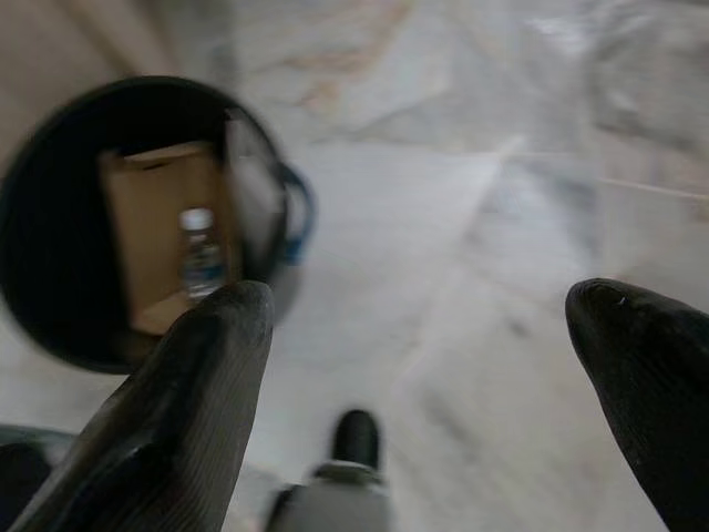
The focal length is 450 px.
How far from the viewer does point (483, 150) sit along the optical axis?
27.19 inches

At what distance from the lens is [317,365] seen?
2.117 feet

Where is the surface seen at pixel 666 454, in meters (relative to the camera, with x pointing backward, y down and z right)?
(-0.070, 0.031, 0.049)

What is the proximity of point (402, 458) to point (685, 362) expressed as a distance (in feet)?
2.04

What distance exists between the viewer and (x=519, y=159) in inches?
27.16

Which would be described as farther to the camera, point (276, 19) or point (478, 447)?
point (276, 19)

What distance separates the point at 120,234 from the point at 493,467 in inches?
22.74

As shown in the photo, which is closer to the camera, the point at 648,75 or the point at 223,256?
the point at 223,256

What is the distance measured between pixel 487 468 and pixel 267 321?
62.8cm

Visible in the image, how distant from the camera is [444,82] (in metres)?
0.72

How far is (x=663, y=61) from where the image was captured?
0.80 meters

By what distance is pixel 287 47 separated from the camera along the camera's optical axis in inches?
32.23

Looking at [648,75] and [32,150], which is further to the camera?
[648,75]

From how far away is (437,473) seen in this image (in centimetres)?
62.3

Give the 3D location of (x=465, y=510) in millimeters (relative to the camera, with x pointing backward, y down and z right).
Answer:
(-617, 346, 155)

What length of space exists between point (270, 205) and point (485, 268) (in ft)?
1.18

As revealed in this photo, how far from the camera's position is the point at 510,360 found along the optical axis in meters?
0.64
